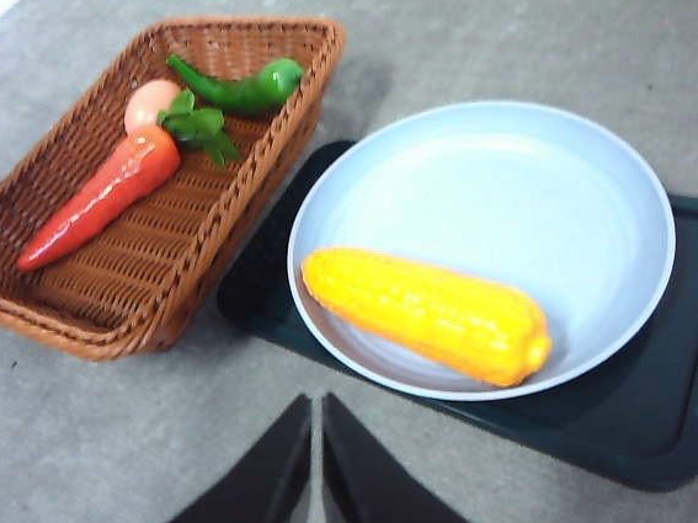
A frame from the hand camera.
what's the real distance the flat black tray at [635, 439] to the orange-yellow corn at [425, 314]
10.3 centimetres
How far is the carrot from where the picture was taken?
38.5 centimetres
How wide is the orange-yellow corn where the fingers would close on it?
4.3 centimetres
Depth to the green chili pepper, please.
41.0 centimetres
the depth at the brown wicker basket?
37.4 centimetres
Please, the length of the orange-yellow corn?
12.9 centimetres
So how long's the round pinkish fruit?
5.1 centimetres
